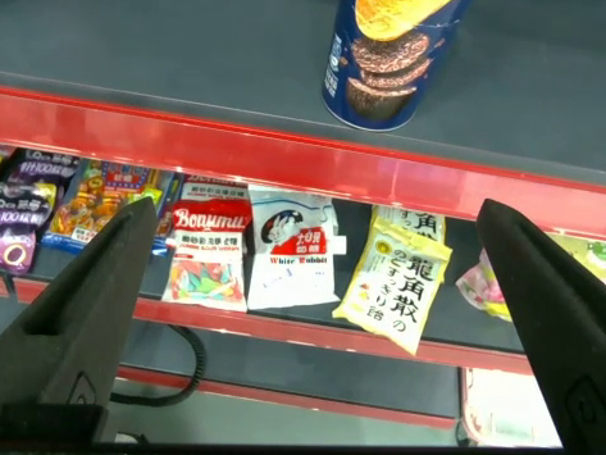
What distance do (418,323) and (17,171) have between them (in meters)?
0.697

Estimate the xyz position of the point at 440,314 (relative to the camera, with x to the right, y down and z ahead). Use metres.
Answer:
(0.220, 0.141, 0.693)

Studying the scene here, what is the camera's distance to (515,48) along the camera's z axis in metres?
0.340

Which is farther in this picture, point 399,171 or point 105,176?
point 105,176

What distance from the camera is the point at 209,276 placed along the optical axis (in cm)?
64.2

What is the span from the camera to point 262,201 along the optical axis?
676 mm

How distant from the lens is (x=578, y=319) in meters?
0.086

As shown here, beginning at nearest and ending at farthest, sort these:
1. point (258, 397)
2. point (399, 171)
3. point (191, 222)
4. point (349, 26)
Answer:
point (349, 26), point (399, 171), point (191, 222), point (258, 397)

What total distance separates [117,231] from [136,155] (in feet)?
0.669

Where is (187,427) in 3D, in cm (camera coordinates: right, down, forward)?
(-25.9, 45.0, 94.2)

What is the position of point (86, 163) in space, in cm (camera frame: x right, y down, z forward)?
(-35.5, -10.5, 68.2)

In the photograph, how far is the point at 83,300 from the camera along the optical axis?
0.277 feet

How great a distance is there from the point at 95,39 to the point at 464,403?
1012 mm

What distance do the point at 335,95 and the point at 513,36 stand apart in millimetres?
184

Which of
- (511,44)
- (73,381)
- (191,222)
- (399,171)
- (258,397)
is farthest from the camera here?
(258,397)

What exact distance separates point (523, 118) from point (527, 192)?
5.5cm

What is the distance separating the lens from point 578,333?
86mm

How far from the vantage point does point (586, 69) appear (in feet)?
1.114

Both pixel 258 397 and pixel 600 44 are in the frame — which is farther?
pixel 258 397

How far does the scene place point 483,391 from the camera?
100.0cm

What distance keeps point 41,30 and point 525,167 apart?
348mm

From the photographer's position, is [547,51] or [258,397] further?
[258,397]

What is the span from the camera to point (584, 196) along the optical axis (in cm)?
29.1
